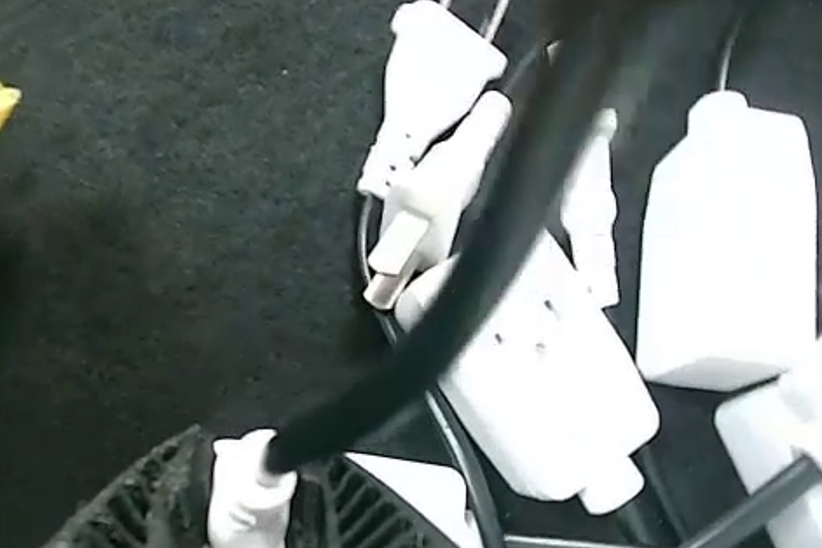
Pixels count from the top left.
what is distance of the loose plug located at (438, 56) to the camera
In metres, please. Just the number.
0.159
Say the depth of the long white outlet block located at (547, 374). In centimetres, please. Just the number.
14.1
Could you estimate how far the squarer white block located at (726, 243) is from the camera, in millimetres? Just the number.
139
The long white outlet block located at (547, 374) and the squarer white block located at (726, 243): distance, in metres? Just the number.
0.038
